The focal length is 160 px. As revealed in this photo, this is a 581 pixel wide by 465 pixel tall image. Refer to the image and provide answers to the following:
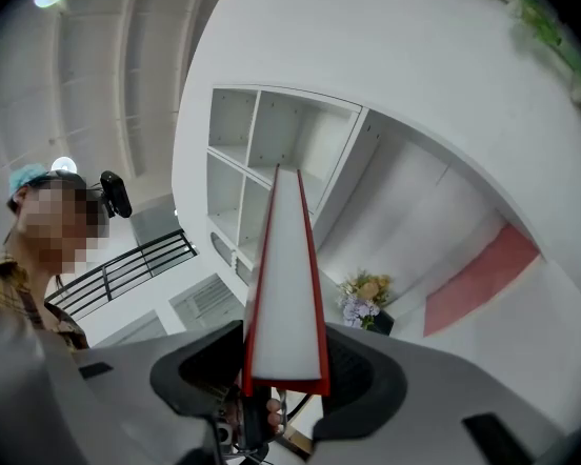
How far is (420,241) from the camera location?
0.294m

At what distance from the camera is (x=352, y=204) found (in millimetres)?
369

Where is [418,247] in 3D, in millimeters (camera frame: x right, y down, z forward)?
(283, 31, 302)

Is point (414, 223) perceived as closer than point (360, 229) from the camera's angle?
Yes

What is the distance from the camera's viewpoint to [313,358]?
0.235 ft

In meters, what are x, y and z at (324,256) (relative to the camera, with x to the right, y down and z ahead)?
(0.112, 0.077, 0.514)

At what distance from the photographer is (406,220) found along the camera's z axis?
298mm

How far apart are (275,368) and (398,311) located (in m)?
0.503

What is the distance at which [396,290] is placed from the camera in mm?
382

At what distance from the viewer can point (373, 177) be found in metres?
0.307

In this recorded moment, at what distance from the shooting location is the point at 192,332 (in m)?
0.070

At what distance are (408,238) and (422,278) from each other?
11.3cm

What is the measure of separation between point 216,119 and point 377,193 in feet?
1.333

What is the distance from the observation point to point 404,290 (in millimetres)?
363

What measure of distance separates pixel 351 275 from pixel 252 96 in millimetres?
584

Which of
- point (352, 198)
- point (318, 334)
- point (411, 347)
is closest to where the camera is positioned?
point (411, 347)

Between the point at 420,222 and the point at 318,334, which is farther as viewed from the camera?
the point at 420,222

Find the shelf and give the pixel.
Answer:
(260,147)
